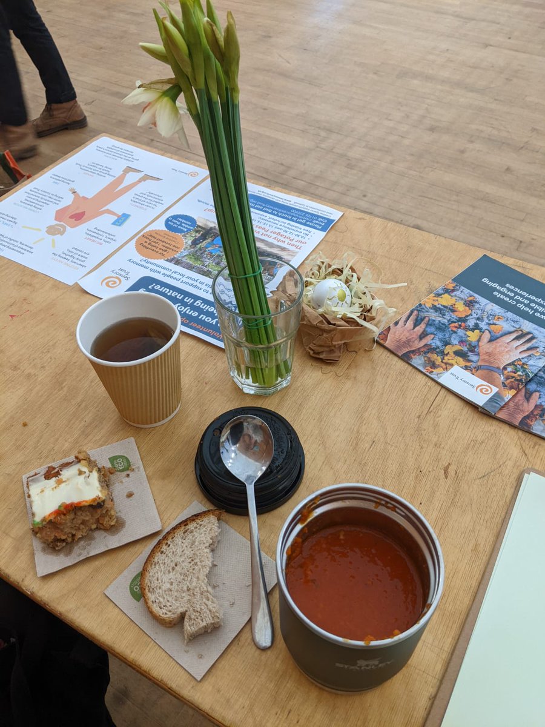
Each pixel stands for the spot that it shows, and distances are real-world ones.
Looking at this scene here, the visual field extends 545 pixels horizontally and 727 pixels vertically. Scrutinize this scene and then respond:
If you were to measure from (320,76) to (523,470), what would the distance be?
2358 mm

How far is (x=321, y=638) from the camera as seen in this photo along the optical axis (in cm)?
39

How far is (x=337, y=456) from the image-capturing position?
638mm

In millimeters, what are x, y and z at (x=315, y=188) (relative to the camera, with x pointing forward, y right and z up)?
(1997, 156, 629)

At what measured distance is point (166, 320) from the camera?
65 cm

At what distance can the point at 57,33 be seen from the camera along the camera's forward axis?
114 inches

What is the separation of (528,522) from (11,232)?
0.88 m

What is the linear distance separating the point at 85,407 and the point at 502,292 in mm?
607

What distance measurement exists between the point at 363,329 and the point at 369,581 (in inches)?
13.9

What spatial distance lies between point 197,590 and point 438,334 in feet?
1.51

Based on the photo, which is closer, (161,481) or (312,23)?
(161,481)

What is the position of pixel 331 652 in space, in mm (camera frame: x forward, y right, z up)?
(400, 43, -208)

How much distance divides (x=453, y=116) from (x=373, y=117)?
1.06ft

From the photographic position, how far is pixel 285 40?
275 cm

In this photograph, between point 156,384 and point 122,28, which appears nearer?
point 156,384

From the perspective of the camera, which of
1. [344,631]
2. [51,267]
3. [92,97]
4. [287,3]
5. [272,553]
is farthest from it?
[287,3]

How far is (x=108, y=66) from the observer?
266 cm

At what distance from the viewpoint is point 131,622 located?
518 mm

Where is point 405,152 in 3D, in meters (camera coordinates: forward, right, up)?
(2.12, 0.51, 0.81)

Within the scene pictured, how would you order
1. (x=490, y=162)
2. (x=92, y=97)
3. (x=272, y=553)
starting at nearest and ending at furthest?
(x=272, y=553) < (x=490, y=162) < (x=92, y=97)

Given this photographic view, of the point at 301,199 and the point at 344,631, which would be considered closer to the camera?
the point at 344,631

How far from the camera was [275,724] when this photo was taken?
46 centimetres

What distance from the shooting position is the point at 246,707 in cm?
47
